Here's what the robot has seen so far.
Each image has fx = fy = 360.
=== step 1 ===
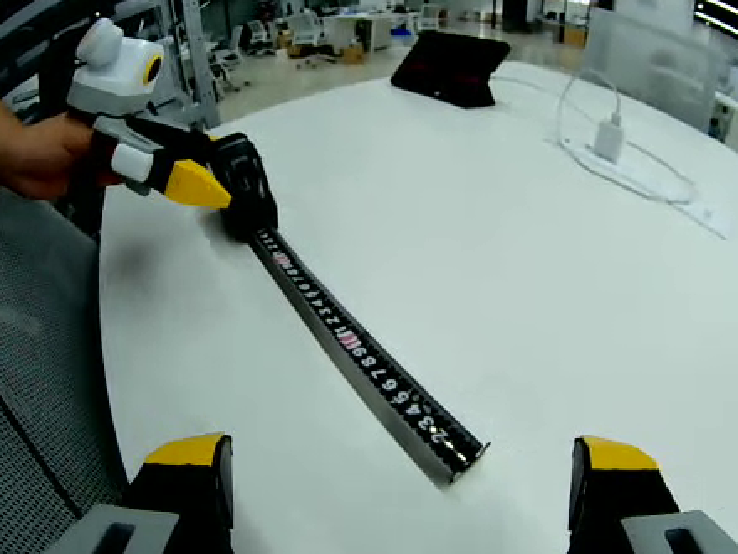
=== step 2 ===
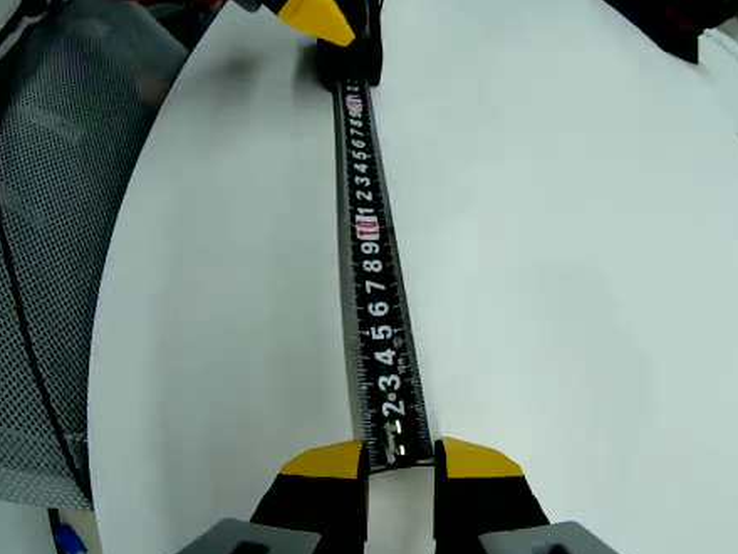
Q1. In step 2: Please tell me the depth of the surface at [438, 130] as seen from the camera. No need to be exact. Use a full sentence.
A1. The distance between the lens and the surface at [438, 130] is 19 cm.

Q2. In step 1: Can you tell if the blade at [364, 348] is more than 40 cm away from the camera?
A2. no

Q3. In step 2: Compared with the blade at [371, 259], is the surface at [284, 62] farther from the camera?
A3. yes

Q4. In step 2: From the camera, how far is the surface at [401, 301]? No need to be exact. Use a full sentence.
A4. From the look of it, the surface at [401, 301] is 15 cm from the camera.

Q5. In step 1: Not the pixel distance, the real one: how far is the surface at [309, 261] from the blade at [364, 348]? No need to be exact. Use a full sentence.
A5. The direct distance between the surface at [309, 261] and the blade at [364, 348] works out to 9 cm.

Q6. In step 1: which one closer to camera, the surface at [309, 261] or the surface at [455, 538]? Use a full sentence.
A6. Of the surface at [309, 261] and the surface at [455, 538], nearest the camera position is the surface at [455, 538].

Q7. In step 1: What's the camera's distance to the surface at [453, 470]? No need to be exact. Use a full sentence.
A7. From the look of it, the surface at [453, 470] is 15 cm from the camera.

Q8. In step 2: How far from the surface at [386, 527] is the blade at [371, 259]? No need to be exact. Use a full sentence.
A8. The distance of the blade at [371, 259] from the surface at [386, 527] is about 12 cm.

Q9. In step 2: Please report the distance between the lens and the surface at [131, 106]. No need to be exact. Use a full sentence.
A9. The surface at [131, 106] lies at roughly 24 cm from the camera.

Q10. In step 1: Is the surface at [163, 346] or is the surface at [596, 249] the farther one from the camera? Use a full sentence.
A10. Between the surface at [163, 346] and the surface at [596, 249], the one lying at greater depth is the surface at [596, 249].

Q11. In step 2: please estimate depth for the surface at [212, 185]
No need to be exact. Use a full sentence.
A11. From where the picture was taken, the surface at [212, 185] is about 19 cm away.

